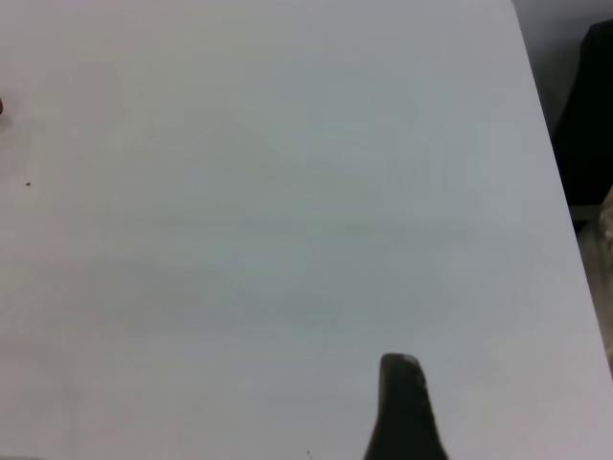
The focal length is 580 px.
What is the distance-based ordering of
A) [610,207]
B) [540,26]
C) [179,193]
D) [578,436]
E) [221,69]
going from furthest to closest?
[540,26] > [610,207] > [221,69] > [179,193] > [578,436]

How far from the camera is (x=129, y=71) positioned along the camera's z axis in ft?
2.028

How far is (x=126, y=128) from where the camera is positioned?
58.1 cm

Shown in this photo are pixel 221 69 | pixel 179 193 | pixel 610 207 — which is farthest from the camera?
pixel 610 207

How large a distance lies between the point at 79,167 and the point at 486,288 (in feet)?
1.283

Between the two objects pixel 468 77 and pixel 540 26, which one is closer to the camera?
pixel 468 77

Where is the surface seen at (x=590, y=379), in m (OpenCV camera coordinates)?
(0.235, 0.118, 0.479)

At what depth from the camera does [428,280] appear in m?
0.517

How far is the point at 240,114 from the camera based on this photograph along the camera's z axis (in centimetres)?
59.8

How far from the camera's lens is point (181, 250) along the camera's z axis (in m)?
0.519

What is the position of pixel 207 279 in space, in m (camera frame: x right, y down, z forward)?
(-0.082, 0.039, 0.506)

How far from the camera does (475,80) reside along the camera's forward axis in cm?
63.7

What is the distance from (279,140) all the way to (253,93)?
6.7 cm

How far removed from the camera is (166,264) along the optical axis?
1.678 feet

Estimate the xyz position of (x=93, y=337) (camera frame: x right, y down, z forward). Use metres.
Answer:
(-0.168, 0.083, 0.476)

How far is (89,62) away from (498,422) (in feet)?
1.726

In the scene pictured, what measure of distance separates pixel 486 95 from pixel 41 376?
50.6cm

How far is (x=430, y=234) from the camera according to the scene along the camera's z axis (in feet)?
1.772

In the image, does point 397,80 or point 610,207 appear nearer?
point 397,80

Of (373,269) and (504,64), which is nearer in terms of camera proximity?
(373,269)

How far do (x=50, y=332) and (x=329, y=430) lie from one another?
0.778 ft

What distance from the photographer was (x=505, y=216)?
0.555 metres

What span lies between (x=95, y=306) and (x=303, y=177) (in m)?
0.221
